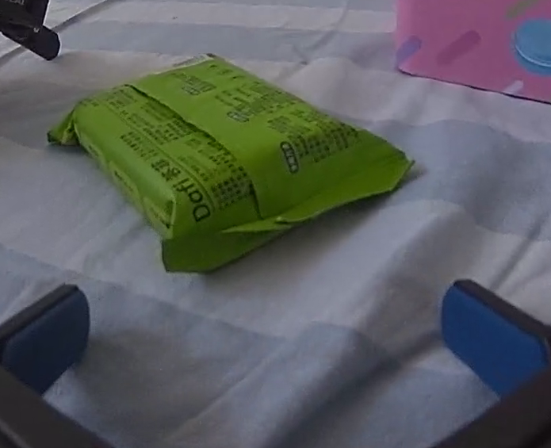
Operator: Distance, the spot at (319,149) to the spot at (394,290) in millimeters? Tell me briefly.
Robot: Approximately 54 millimeters.
Operator: From where the camera stands, is the spot at (38,426) or the spot at (412,343) closer? Answer in a sentence.
Robot: The spot at (38,426) sits closer.
Operator: Could you check if the spot at (213,350) is closer to the camera than 300 millimeters? Write 1 for yes and 0 for no.
Robot: 1
Operator: How far away does the spot at (354,381) sit from the point where this was shot in millimeters? Tell me briefly.
Robot: Depth: 135 millimeters.
Operator: The spot at (211,348) closer than 200 millimeters to the lens? Write 1 for yes and 0 for no.
Robot: 1
Operator: What depth would a depth sensor at the camera report for the spot at (319,149) in millimeters? Tell me briefly.
Robot: About 185 millimeters.
Operator: How far is the spot at (394,290) from where the picture was taken in millimeters? Tell me briefly.
Robot: 156 millimeters, roughly.
Operator: Estimate, in the real 3D scene, the distance from the spot at (211,348) to the spot at (38,426). Measure in millimeters. Tell me briefly.
Robot: ~83 millimeters
